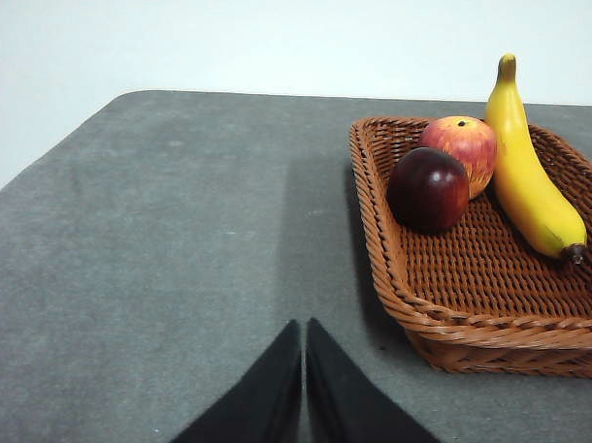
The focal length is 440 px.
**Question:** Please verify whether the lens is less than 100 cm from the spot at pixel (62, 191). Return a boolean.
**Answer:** True

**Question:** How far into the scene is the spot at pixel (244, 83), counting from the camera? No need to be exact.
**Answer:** 0.69 m.

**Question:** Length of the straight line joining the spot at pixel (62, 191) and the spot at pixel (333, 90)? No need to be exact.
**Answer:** 0.43 m.

